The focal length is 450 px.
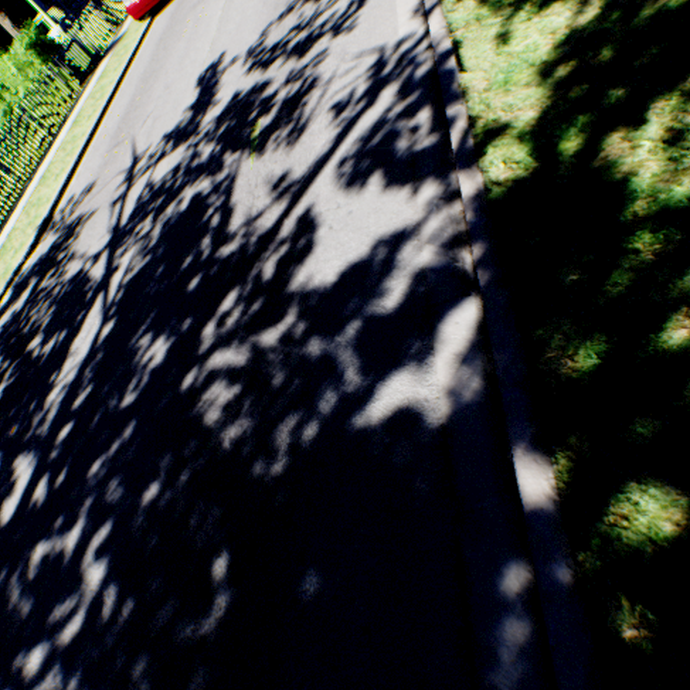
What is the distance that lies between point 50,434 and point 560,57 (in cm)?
608

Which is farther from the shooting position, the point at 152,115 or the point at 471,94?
the point at 152,115

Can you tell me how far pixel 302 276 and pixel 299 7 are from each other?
6205 mm

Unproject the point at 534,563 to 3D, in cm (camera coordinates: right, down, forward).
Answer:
(81, 94, 199)

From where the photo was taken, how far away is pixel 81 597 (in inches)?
136

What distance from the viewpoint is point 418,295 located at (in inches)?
127

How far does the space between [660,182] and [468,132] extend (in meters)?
1.50

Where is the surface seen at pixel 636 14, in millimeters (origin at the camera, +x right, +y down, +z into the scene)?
(1999, -2274, 3318)

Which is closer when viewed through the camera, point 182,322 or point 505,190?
point 505,190

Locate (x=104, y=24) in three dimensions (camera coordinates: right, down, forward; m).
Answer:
(-9.97, -13.19, 18.34)

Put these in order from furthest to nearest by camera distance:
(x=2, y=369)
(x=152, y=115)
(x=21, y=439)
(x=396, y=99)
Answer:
(x=152, y=115)
(x=2, y=369)
(x=21, y=439)
(x=396, y=99)

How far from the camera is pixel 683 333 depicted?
7.08 ft

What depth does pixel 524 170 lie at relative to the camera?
314 centimetres

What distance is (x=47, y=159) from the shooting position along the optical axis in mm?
13213

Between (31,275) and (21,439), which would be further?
(31,275)

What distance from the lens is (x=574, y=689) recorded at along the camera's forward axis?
1731 mm

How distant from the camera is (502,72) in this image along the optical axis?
149 inches

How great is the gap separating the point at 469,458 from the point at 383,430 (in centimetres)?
57

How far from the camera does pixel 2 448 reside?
547 centimetres

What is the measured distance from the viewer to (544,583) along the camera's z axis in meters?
1.94

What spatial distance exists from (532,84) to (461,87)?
2.16ft

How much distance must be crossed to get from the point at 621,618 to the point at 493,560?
0.54m

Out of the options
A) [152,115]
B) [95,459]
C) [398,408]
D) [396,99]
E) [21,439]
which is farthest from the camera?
[152,115]
